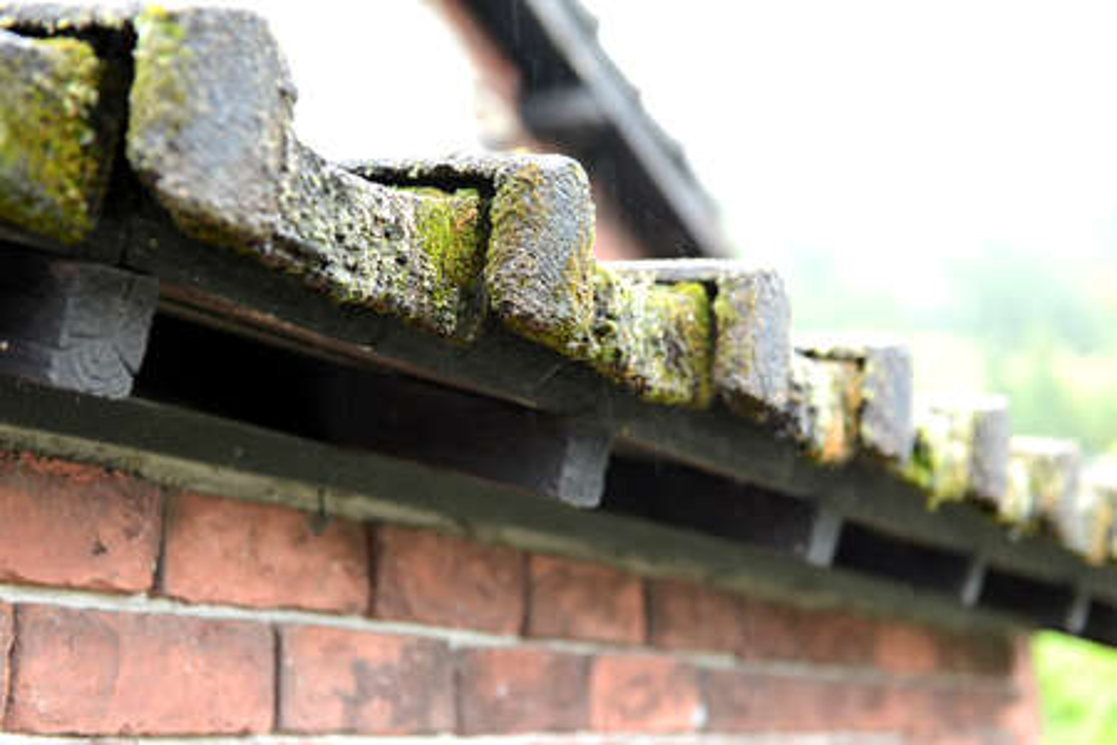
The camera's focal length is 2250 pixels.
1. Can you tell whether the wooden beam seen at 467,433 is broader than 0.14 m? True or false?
False
